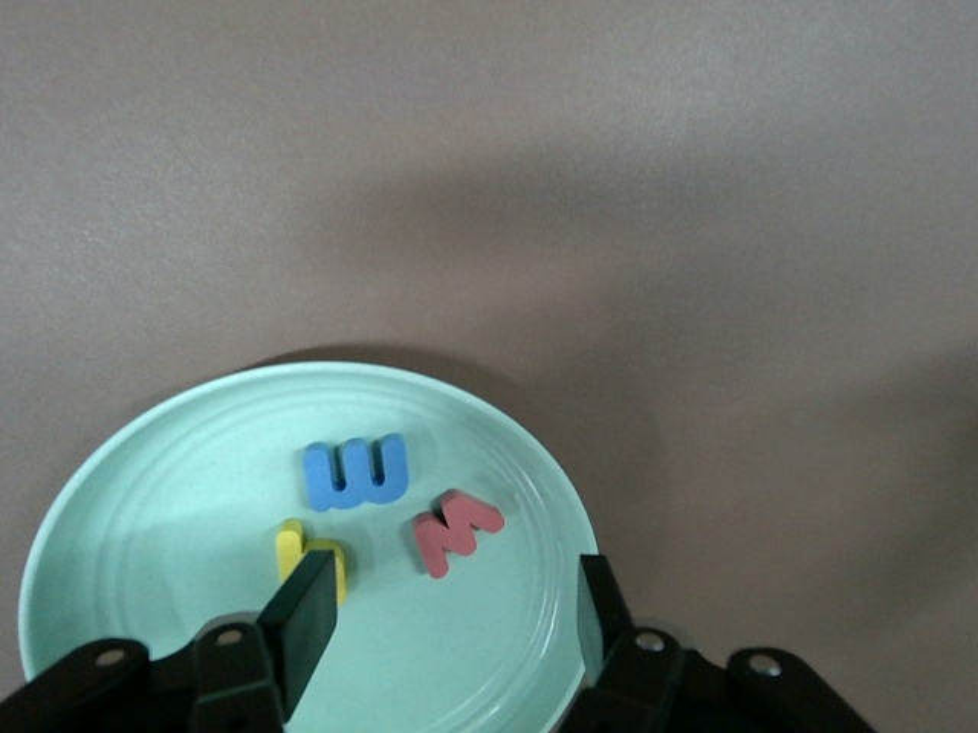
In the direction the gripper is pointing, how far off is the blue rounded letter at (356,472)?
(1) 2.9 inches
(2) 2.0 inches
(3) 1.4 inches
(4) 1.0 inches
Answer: 2
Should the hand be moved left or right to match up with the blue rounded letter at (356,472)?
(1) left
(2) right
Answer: 1
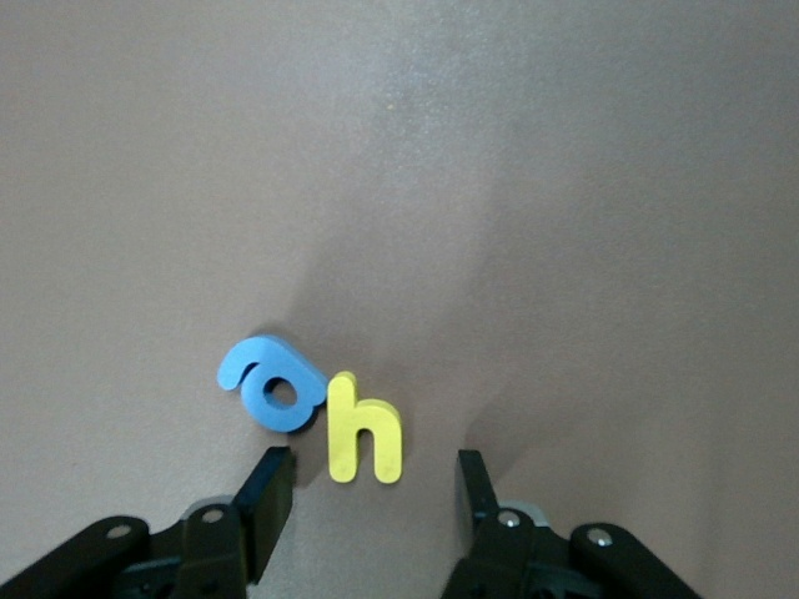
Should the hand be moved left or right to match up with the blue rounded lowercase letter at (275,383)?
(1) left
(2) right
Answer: 1
